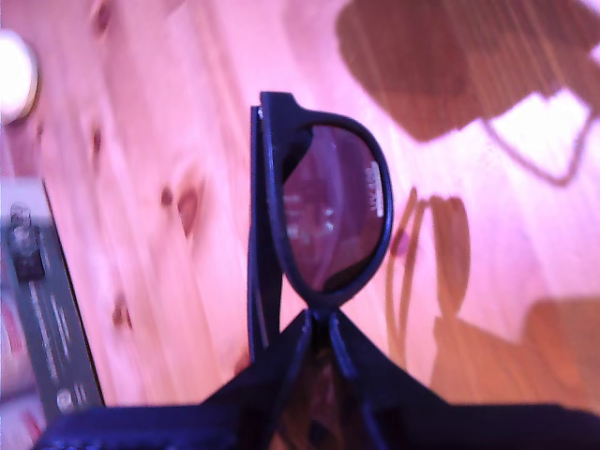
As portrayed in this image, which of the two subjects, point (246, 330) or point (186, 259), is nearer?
point (246, 330)

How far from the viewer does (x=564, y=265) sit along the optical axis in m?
0.208

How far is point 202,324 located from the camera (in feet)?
1.111

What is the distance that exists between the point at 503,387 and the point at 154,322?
0.906ft

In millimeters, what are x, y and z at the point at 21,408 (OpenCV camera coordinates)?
(-249, 155, 369)

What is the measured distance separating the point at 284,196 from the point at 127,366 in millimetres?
344

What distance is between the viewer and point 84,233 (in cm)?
41.4

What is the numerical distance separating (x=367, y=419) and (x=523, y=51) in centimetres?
20.6

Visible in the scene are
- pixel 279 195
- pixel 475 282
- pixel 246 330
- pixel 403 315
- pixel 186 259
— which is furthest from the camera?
pixel 186 259

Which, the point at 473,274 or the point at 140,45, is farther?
the point at 140,45

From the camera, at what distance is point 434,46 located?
0.233 meters

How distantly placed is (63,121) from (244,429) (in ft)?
1.483

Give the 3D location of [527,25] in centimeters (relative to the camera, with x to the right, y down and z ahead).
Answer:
(10.9, -10.1, 21.0)

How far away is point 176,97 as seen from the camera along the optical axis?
1.110ft

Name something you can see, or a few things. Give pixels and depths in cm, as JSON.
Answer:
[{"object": "sunglasses", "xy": [322, 211], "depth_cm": 12.1}]

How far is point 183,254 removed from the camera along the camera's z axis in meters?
0.345

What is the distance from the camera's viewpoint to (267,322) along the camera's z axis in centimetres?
12.2

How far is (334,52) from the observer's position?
265 mm
